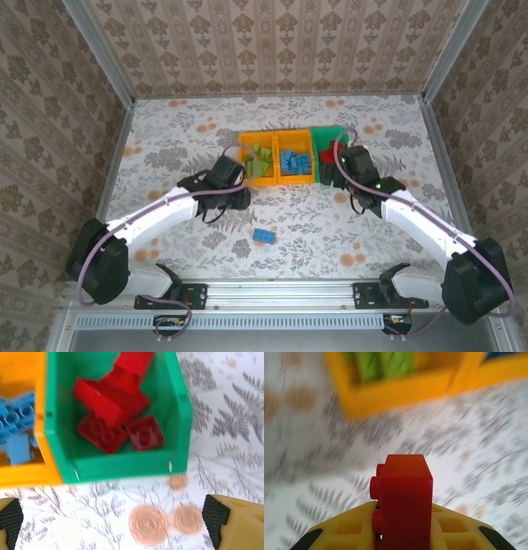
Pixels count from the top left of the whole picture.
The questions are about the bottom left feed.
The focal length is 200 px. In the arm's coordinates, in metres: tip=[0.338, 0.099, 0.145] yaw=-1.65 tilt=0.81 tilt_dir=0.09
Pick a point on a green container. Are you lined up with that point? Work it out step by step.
Green container: pixel (113, 468)
Spot straight below the gripper: (133, 505)
Offset right in the picture ≈ -0.013 m
Offset up in the picture ≈ 0.033 m
Picture right, in the arm's axes = (cos(yaw), sin(yaw)) = (cos(-1.65), sin(-1.65)) = (-0.079, -0.997)
Picture up, in the arm's axes = (-sin(yaw), cos(yaw)) = (0.997, -0.079)
Move = offset right * picture right + offset up * picture up = -0.013 * (-0.079, -0.997) + 0.033 * (0.997, -0.079) = (0.034, 0.010) m
Target = tip + move = (0.338, 0.099) + (0.034, 0.010) = (0.372, 0.109) m
Length of the move = sqrt(0.034^2 + 0.010^2) = 0.035 m
Lined up (within 0.02 m)? 0.035 >= 0.02, so no
